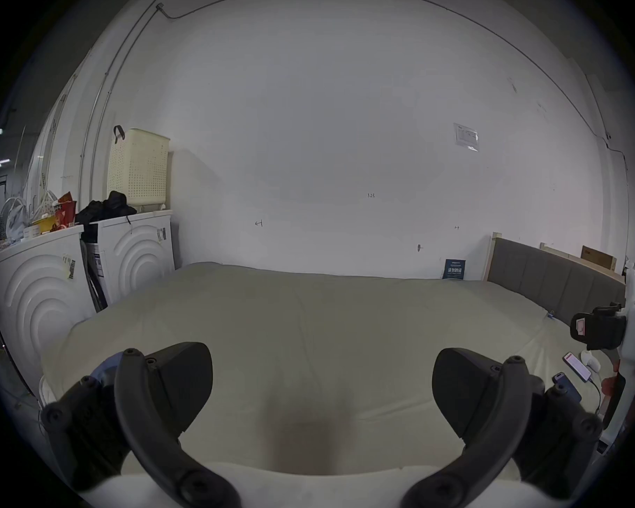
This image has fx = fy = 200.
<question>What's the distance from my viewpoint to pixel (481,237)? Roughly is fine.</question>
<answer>108 cm.</answer>
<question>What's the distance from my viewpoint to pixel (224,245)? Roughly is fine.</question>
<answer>118 cm.</answer>
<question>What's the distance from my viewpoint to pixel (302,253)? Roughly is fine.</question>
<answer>116 cm.</answer>
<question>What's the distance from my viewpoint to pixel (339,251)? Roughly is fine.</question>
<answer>115 cm.</answer>
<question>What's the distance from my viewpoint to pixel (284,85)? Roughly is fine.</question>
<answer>94 cm.</answer>
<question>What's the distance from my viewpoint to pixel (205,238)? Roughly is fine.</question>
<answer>118 cm.</answer>
